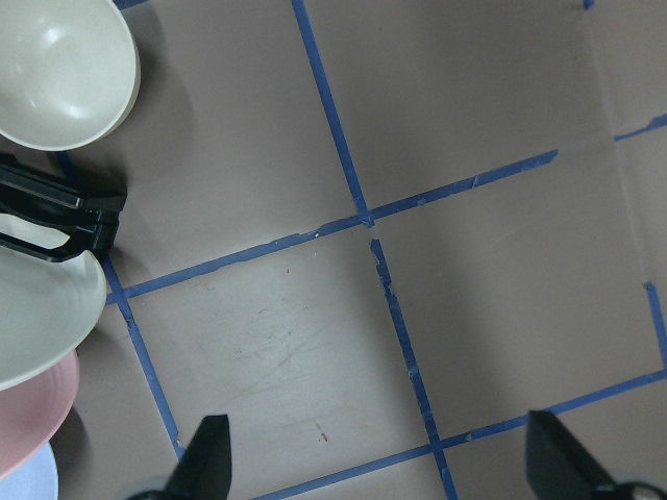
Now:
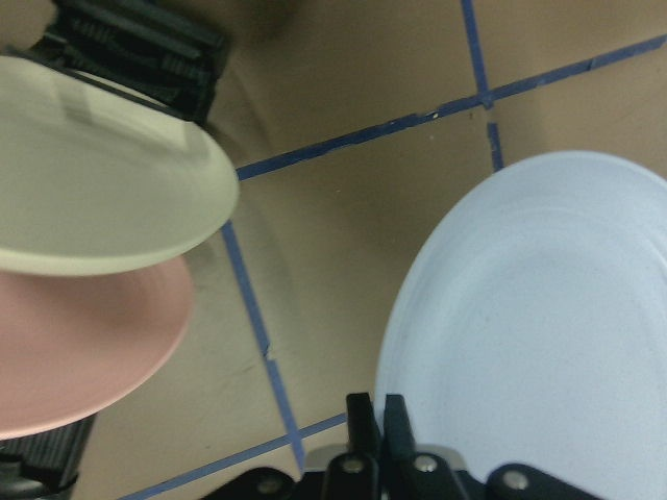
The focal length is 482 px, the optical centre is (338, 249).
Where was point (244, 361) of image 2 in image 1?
[154, 447]
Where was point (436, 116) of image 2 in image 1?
[318, 234]
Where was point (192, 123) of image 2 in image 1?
[87, 251]
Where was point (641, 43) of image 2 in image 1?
[529, 158]
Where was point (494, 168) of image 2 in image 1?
[380, 279]
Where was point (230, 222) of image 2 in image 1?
[138, 328]
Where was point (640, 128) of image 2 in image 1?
[537, 238]
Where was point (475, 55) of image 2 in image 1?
[352, 181]
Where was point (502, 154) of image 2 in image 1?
[388, 267]
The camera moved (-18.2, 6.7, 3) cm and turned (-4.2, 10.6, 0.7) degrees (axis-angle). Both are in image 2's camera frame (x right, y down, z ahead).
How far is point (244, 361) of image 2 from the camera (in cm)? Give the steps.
Match in image 1: (154, 447)
Lens distortion: small
Without the rotation = (154, 447) rotated by (4.2, -10.6, -0.7) degrees = (52, 426)
Parallax in x = 52 - 244 = -192 px
Pixels from centre = 52 - 338 = -286 px
Depth = (focal length * move right - pixels from centre * move ahead) / parallax = (482 * (-18.2) - (-286) * 3) / (-192) = (-8772.4 - (-858)) / (-192) = -7914.4 / (-192) = 41.2 cm
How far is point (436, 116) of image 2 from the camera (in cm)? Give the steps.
Match in image 1: (318, 234)
Lens distortion: small
Without the rotation = (318, 234) rotated by (4.2, -10.6, -0.7) degrees = (226, 198)
Parallax in x = 226 - 436 = -210 px
Pixels from centre = 226 - 338 = -112 px
Depth = (focal length * move right - pixels from centre * move ahead) / parallax = (482 * (-18.2) - (-112) * 3) / (-210) = (-8772.4 - (-336)) / (-210) = -8436.4 / (-210) = 40.2 cm
